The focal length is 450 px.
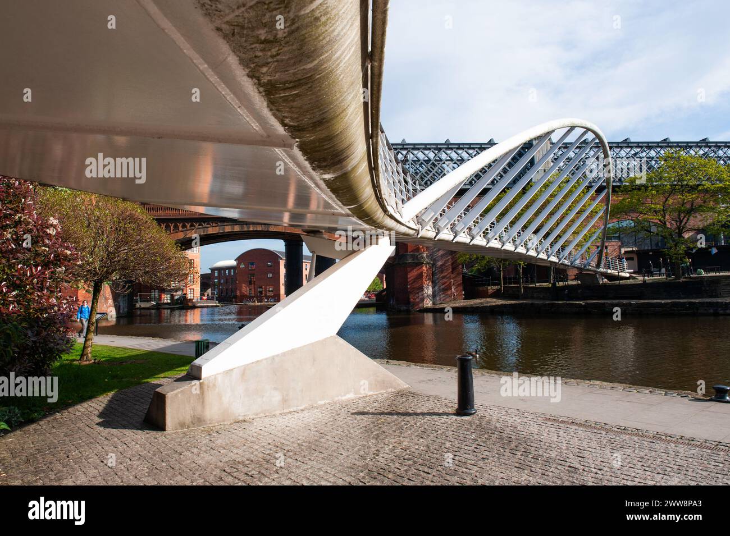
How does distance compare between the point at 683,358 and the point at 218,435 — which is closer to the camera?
the point at 218,435

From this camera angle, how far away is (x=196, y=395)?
19.2ft

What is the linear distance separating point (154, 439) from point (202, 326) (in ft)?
86.3

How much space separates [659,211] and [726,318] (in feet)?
43.7

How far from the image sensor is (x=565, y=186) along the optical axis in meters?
31.8

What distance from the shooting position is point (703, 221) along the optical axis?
4259cm

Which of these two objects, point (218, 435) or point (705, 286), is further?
point (705, 286)

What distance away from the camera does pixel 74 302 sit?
8133 mm

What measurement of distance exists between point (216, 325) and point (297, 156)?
28982 millimetres

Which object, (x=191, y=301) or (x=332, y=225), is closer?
(x=332, y=225)

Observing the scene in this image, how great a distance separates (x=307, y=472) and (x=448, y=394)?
421cm

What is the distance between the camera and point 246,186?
214 inches

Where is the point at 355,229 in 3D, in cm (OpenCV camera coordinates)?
(-20, -84, 998)

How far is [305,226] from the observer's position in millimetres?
10062

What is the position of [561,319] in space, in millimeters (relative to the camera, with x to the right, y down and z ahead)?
(12364, 3219, 28453)

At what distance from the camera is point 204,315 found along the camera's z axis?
149 ft

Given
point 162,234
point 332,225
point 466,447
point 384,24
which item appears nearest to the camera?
point 384,24

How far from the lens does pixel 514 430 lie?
5828mm

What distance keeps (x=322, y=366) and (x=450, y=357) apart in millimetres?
8464

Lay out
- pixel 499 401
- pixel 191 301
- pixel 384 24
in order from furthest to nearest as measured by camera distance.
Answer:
pixel 191 301
pixel 499 401
pixel 384 24

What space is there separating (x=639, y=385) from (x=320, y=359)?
7229mm

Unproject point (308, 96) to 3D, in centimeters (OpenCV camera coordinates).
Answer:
(-31, -95, 250)

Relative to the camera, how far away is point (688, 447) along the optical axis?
17.0 ft
